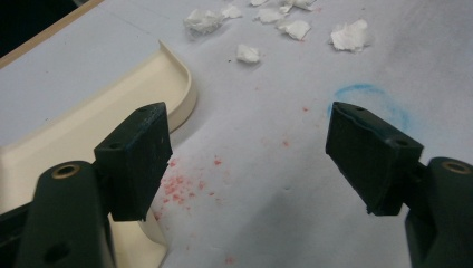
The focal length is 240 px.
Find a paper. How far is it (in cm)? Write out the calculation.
Location: (348, 36)
Edge pixels: (331, 40), (366, 34)
Size in the image = √((366 - 331)² + (40 - 34)²) = 36 px
Physical size ≈ 2.7 cm
Distance = focal length × physical size / size in the image = 240 × 2.7 / 36 = 18.0 cm
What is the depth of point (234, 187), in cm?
14.8
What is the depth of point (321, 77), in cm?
17.7
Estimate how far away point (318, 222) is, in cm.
12.6
